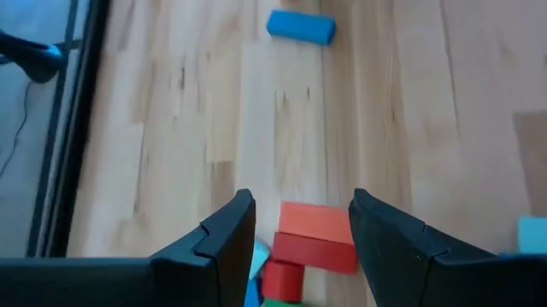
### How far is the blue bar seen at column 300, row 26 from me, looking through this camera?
roughly 11.9 inches

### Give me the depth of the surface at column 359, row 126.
roughly 10.7 inches

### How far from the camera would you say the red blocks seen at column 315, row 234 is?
roughly 9.7 inches

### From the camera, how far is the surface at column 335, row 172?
roughly 10.6 inches

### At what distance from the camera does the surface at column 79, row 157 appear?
roughly 14.5 inches

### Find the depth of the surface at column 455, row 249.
roughly 2.4 inches

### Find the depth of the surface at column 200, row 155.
roughly 12.5 inches

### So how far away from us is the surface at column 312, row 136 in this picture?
roughly 11.2 inches

